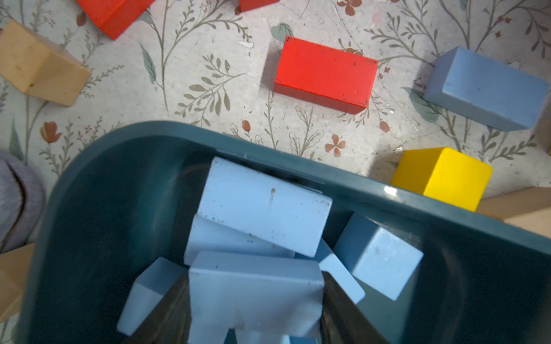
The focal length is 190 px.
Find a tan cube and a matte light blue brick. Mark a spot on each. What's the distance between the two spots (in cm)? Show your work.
Tan cube: pixel (39, 67), depth: about 10.1 cm
Matte light blue brick: pixel (379, 258), depth: about 10.4 cm
Difference across the image: about 20.4 cm
Depth difference = 10.4 - 10.1 = 0.3 cm
Distance = sqrt(difference across the image^2 + depth difference^2) = sqrt(20.4^2 + 0.3^2) = 20.4 cm
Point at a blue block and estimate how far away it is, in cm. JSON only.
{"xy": [490, 92], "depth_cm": 11.7}
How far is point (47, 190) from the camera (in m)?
0.14
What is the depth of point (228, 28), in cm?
12.4
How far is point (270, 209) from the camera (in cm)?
8.8
